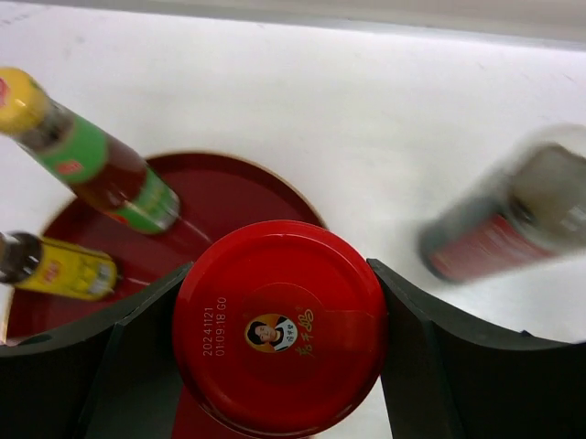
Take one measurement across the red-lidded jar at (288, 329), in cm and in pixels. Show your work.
Actual size: about 6.4 cm
Endpoints: (173, 329), (386, 329)
Apparent size = 386 - 173 = 213 px
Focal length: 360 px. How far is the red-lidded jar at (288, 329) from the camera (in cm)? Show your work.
Depth = focal length * actual size / apparent size = 360 * 6.4 / 213 = 10.8 cm
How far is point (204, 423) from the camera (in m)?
0.299
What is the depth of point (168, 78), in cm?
40.1
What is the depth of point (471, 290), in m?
0.323
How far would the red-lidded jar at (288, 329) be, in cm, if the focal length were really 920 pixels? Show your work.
Depth = focal length * actual size / apparent size = 920 * 6.4 / 213 = 27.6 cm
